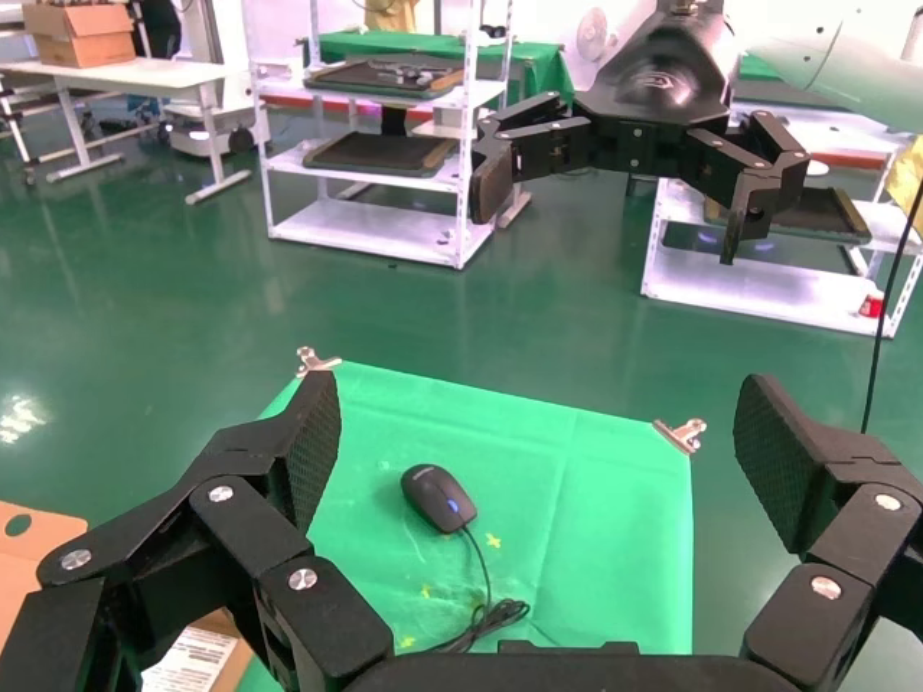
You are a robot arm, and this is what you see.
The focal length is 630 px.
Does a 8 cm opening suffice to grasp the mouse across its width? yes
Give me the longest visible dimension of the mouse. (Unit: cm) around 9.1 cm
